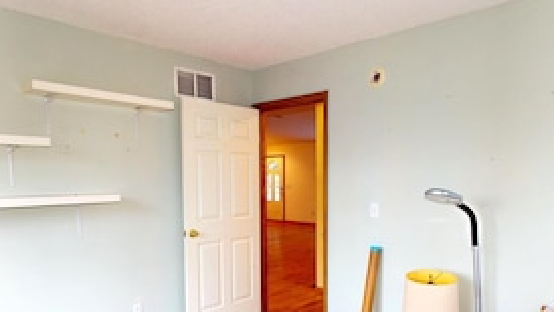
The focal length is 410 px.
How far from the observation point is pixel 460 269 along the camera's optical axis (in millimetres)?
2478

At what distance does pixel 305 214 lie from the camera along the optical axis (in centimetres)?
993

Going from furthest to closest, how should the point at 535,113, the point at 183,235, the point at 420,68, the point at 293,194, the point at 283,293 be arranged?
the point at 293,194
the point at 283,293
the point at 183,235
the point at 420,68
the point at 535,113

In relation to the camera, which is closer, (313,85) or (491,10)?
(491,10)

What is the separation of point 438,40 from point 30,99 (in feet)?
8.37

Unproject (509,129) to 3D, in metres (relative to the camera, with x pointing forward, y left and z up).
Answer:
(2.32, -1.35, 0.13)

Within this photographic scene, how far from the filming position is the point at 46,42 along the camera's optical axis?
9.09 feet

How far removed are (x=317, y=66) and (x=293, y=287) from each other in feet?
8.84

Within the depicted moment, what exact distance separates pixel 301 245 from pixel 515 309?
207 inches

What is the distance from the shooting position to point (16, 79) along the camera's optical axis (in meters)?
2.64

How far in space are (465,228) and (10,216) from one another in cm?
278

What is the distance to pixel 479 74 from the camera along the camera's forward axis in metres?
2.47

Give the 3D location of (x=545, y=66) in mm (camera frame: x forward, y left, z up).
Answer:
(2213, -1459, 464)

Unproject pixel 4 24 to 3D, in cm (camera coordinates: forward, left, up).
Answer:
(263, 156, 73)

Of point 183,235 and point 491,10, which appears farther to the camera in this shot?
point 183,235

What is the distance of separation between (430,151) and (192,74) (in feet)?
6.44

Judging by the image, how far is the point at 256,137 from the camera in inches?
150

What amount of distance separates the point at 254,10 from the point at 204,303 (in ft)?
7.38

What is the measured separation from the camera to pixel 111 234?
117 inches

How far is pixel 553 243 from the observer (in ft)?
6.91

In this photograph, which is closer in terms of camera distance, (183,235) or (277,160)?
(183,235)

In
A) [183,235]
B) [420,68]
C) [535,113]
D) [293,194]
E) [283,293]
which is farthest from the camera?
[293,194]

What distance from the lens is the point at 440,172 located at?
8.53 ft
